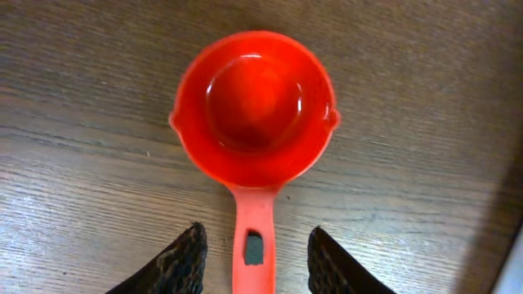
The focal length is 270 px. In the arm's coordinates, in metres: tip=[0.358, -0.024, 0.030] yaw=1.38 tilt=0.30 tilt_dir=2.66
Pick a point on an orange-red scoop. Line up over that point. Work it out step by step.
Orange-red scoop: at (253, 106)
Going straight down, the gripper lands at: (255, 218)
Error right in the picture ≈ 0.000 m
Error up in the picture ≈ 0.048 m
Picture right, in the arm's axes = (cos(yaw), sin(yaw)) = (cos(1.38), sin(1.38)) = (0.190, 0.982)
Picture up, in the arm's axes = (-sin(yaw), cos(yaw)) = (-0.982, 0.190)
Move = error right × picture right + error up × picture up = 0.000 × (0.190, 0.982) + 0.048 × (-0.982, 0.190) = (-0.047, 0.009) m
Target = tip + move = (0.358, -0.024) + (-0.047, 0.009) = (0.311, -0.015) m
Length of the move = √((-0.047)² + 0.009²) = 0.048 m
Already lined up (within 0.02 m)? 0.048 ≥ 0.02, so no
